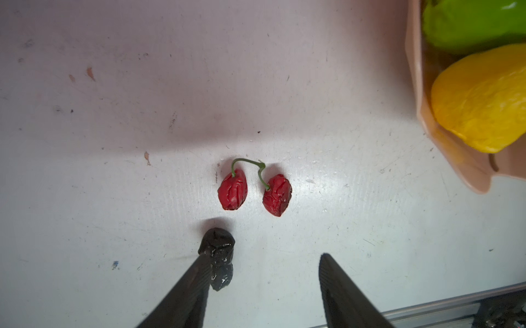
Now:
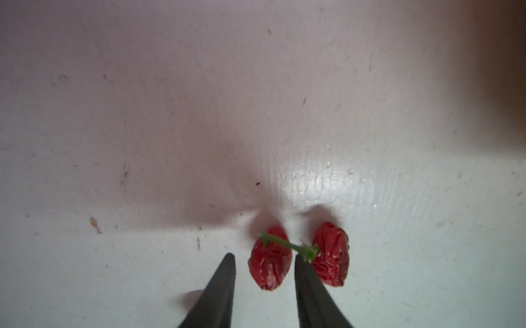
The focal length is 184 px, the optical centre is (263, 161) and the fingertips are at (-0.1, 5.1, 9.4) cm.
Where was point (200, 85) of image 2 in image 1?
[226, 64]
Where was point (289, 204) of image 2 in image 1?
[279, 149]
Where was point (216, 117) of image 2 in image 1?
[234, 84]
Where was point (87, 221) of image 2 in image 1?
[142, 155]
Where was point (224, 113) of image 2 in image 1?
[240, 82]
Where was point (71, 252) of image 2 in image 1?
[127, 179]
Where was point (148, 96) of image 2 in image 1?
[194, 69]
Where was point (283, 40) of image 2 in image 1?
[276, 40]
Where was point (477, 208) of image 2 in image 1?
[405, 159]
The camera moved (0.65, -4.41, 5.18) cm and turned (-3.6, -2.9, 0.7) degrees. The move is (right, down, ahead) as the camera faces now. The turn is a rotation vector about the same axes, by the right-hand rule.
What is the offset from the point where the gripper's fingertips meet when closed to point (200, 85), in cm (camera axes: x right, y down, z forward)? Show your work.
Same point in image 1: (226, 64)
Lens distortion: small, but non-square pixels can throw off triangulation
Estimated depth ≈ 8.1 cm
Right of the camera ≈ -2.8 cm
Down from the camera ≈ -3.1 cm
Offset = (right, down, depth) − fingertips = (-2.8, -3.1, 8.1) − (-0.1, 5.1, 9.4) = (-2.7, -8.2, -1.3) cm
Would the fingertips close on that exact spot? no
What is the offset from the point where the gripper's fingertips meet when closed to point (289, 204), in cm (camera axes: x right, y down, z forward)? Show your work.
Same point in image 1: (279, 149)
Lens distortion: small
Without the rotation = (279, 149) rotated by (3.6, 2.9, -0.7) degrees = (288, 137)
Parallax in y = 137 − 204 = -67 px
Pixels from centre = 137 − 161 = -24 px
Depth = (focal length × move down − pixels from centre × move ahead) ÷ parallax = (184 × (-4.41) − (-24) × 5.18) ÷ (-67) = (-811.44 − (-124.32)) ÷ (-67) = -687.12 ÷ (-67) = 10.3 cm
Right of the camera = (x − centre x) × depth ÷ focal length = (289 − 263) × 10.3 ÷ 184 = 1.5 cm
Down from the camera = (y − centre y) × depth ÷ focal length = (204 − 161) × 10.3 ÷ 184 = 2.4 cm
Offset = (right, down, depth) − fingertips = (1.5, 2.4, 10.3) − (-0.1, 5.1, 9.4) = (1.6, -2.7, 0.9) cm
Would the fingertips close on that exact spot? no
